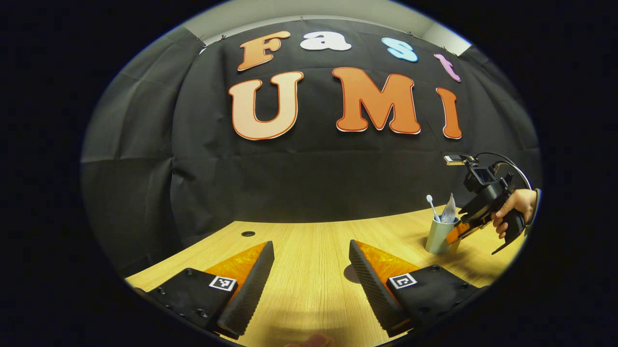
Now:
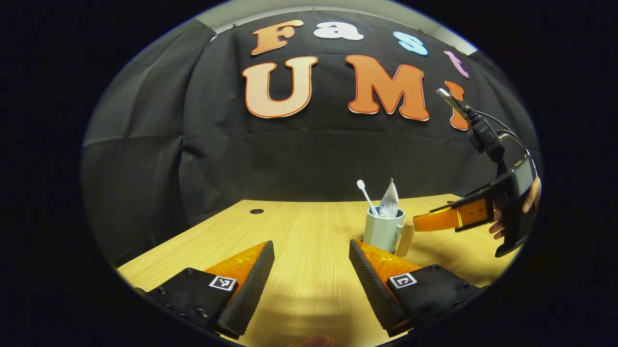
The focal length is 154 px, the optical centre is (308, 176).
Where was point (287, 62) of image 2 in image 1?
[272, 79]
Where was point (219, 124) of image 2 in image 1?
[207, 145]
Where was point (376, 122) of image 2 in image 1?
[365, 139]
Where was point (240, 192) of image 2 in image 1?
[231, 214]
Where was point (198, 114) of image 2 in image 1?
[186, 135]
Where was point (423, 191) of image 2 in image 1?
[415, 206]
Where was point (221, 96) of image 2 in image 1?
[208, 116]
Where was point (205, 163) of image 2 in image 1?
[195, 185]
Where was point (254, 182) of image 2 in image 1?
[244, 205]
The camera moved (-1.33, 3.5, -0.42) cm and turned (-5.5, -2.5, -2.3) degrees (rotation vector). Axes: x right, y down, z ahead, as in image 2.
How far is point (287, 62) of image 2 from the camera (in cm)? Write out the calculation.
In image 1: (272, 79)
Lens distortion: too large to triangulate
Estimated depth ≈ 43.1 cm
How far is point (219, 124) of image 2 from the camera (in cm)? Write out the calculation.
In image 1: (207, 145)
Lens distortion: too large to triangulate
Estimated depth ≈ 51.1 cm
